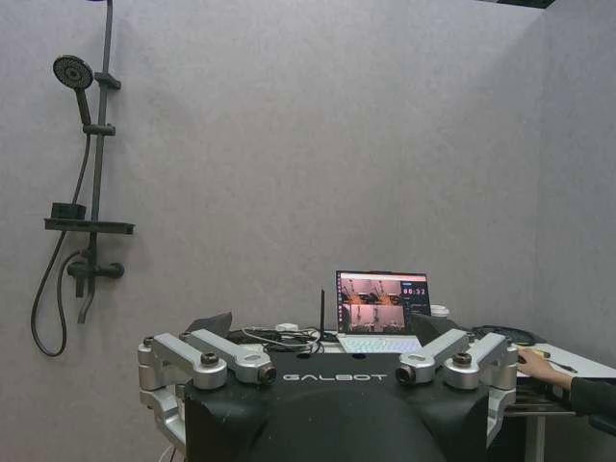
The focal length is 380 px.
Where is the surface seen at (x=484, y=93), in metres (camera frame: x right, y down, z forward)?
(0.789, -0.610, 1.632)

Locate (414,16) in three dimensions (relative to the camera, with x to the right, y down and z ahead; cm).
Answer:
(47.4, -92.9, 160.3)

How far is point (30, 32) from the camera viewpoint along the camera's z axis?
4.715 ft

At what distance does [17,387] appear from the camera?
1410 millimetres

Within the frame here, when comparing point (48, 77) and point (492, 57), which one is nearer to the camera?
point (48, 77)

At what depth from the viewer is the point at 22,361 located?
55.61 inches

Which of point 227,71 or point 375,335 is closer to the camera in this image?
point 375,335

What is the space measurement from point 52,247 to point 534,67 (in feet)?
7.07

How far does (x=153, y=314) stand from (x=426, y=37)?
5.304ft

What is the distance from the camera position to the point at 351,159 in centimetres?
156.3

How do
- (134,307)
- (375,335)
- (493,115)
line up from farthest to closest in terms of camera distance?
(493,115) → (134,307) → (375,335)

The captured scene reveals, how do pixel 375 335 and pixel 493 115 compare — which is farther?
pixel 493 115

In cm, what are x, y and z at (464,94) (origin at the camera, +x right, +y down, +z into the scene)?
(69.6, -60.1, 162.2)

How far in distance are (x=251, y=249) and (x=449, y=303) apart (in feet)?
2.84

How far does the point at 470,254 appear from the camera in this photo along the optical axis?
1612mm

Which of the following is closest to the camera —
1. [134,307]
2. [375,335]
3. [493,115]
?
[375,335]

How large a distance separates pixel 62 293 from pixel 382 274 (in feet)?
3.99

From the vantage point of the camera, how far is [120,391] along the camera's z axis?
4.752 feet

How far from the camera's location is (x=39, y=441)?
1.42 metres

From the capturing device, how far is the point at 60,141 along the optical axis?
4.729 feet

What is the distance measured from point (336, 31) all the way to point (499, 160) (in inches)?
35.07

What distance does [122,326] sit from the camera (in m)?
1.45

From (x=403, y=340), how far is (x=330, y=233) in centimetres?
50.9
